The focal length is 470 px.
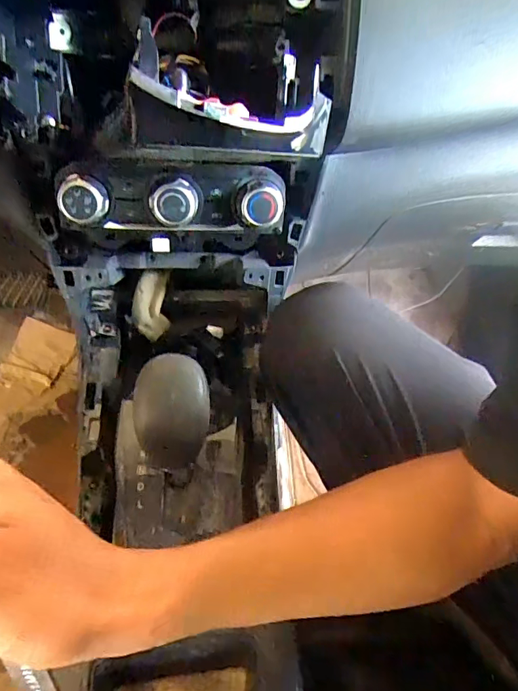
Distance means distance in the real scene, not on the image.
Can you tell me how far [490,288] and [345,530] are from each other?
844mm

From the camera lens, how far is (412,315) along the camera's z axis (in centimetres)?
102.9

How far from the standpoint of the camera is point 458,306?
100.3 centimetres

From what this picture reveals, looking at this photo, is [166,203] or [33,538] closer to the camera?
[33,538]

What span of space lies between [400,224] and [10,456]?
0.72 m

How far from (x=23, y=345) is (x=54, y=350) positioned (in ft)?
0.18

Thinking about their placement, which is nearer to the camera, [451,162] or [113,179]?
[113,179]

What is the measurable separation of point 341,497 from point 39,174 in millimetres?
379

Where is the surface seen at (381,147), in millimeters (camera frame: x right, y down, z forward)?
(115, -185, 439)

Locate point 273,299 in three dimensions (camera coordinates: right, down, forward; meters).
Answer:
(0.015, -0.048, 0.496)

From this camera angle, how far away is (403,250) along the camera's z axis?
0.59 meters

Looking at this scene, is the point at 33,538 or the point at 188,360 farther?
the point at 188,360

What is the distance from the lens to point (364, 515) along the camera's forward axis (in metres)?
0.29

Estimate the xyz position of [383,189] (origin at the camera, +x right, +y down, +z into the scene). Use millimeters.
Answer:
(125, -156, 471)

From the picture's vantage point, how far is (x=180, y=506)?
1.258 feet

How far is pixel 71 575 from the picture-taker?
0.18m

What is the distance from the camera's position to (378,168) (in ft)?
1.50

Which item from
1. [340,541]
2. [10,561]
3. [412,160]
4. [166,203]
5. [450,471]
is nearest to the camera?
[10,561]

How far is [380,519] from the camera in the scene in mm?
293

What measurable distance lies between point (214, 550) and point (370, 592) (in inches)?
4.26

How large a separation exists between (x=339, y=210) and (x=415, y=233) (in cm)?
10.9

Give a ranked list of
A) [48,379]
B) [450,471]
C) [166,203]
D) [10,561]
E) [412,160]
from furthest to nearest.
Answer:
[48,379], [412,160], [166,203], [450,471], [10,561]

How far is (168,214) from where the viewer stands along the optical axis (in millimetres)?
401
